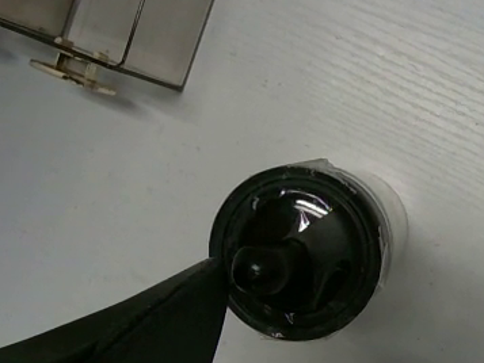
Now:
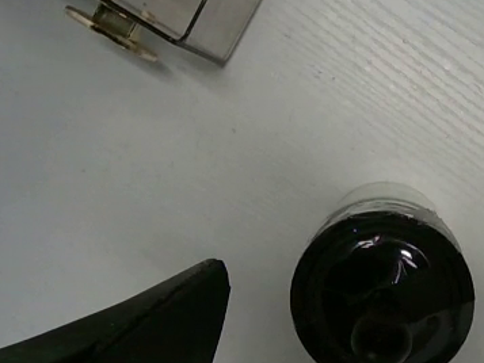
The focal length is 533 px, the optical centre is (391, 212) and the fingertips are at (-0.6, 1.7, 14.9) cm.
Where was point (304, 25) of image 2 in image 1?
[246, 41]
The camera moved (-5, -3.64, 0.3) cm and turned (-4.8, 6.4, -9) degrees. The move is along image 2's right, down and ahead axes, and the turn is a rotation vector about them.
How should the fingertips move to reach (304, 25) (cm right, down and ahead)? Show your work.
In image 1: (246, 41)
Lens distortion: small
With the camera's turn undone = (246, 41) rotated by (4.8, -6.4, 9) degrees = (209, -44)
Disparity in x = 209 − 304 = -95 px
Pixels from centre = 209 − 391 = -182 px
Depth = (focal length × move right − pixels from centre × move ahead) ÷ disparity = (533 × (-5) − (-182) × 0.3) ÷ (-95) = (-2665 − (-54.6)) ÷ (-95) = -2610.4 ÷ (-95) = 27.5 cm
Right of the camera = (x − centre x) × depth ÷ focal length = (304 − 391) × 27.5 ÷ 533 = -4.5 cm
Down from the camera = (y − centre y) × depth ÷ focal length = (25 − 212) × 27.5 ÷ 533 = -9.6 cm
From the fingertips = (right, down, depth) − fingertips = (-4.5, -9.6, 27.5) − (-0.6, 1.7, 14.9) = (-3.9, -11.3, 12.6) cm
Is that point where the fingertips would close? no
